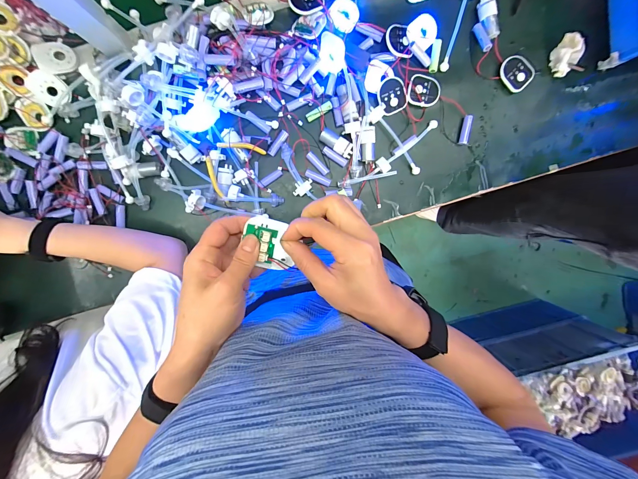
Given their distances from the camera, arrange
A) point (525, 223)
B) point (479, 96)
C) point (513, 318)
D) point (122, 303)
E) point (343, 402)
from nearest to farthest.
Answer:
1. point (343, 402)
2. point (122, 303)
3. point (479, 96)
4. point (525, 223)
5. point (513, 318)

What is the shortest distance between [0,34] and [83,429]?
604 millimetres

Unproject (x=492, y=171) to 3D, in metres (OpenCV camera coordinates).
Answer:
(0.339, -0.133, 0.535)

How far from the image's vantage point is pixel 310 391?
0.525 ft

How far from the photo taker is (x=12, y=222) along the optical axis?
0.41 m

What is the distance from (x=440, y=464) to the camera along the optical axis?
0.13 metres

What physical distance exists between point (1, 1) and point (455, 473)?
2.547ft

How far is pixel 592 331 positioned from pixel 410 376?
4.761ft

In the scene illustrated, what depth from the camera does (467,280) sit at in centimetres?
144.1

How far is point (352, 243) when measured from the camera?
212 mm

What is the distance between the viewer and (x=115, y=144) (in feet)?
1.60

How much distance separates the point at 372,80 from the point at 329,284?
1.371 feet

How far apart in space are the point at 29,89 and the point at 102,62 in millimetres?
143

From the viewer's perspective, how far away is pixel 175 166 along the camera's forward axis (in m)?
0.50

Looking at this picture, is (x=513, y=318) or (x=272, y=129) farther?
(x=513, y=318)

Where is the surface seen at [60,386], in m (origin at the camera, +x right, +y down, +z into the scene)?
(-0.331, 0.188, 0.352)

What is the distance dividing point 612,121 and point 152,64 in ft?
2.84

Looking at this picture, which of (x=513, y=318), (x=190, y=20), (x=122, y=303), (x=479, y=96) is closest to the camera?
(x=122, y=303)

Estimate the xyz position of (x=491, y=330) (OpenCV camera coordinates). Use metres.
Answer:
(0.894, 0.469, 1.419)

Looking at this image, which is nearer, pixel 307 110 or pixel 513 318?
pixel 307 110

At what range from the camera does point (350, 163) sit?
1.672ft

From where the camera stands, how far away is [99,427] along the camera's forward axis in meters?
0.33

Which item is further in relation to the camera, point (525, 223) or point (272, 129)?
point (525, 223)
